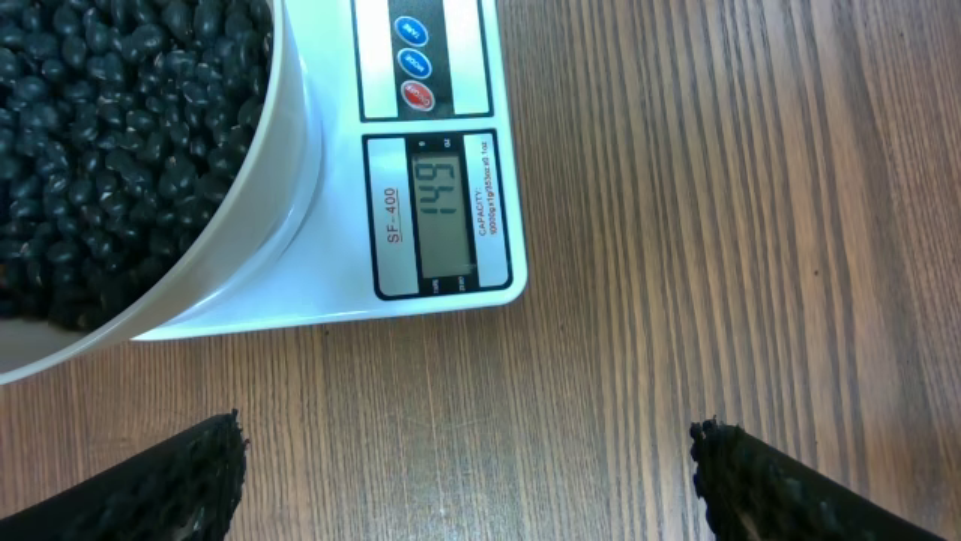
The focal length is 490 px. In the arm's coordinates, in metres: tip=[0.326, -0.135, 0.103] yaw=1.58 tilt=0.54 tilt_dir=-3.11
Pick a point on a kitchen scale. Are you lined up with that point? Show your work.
Kitchen scale: at (395, 245)
Spot straight below the gripper: (483, 371)
Gap right in the picture ≈ -0.036 m
Gap up in the picture ≈ 0.052 m
Picture right, in the arm's axes = (cos(yaw), sin(yaw)) = (cos(1.58), sin(1.58)) = (-0.009, 1.000)
Picture up, in the arm's axes = (-sin(yaw), cos(yaw)) = (-1.000, -0.009)
Move = gap right × picture right + gap up × picture up = -0.036 × (-0.009, 1.000) + 0.052 × (-1.000, -0.009) = (-0.052, -0.036) m
Target = tip + move = (0.326, -0.135) + (-0.052, -0.036) = (0.274, -0.171) m
Distance to move = √((-0.052)² + (-0.036)²) = 0.063 m
Lined up (within 0.02 m)? 0.063 ≥ 0.02, so no
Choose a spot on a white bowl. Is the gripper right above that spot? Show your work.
White bowl: at (248, 230)
Spot straight below the gripper: (483, 371)
Gap right in the picture ≈ -0.065 m
Gap up in the picture ≈ 0.048 m
Picture right, in the arm's axes = (cos(yaw), sin(yaw)) = (cos(1.58), sin(1.58)) = (-0.009, 1.000)
Picture up, in the arm's axes = (-sin(yaw), cos(yaw)) = (-1.000, -0.009)
Move = gap right × picture right + gap up × picture up = -0.065 × (-0.009, 1.000) + 0.048 × (-1.000, -0.009) = (-0.047, -0.065) m
Target = tip + move = (0.326, -0.135) + (-0.047, -0.065) = (0.279, -0.200) m
Distance to move = √((-0.047)² + (-0.065)²) = 0.080 m
Lined up (within 0.02 m)? 0.080 ≥ 0.02, so no
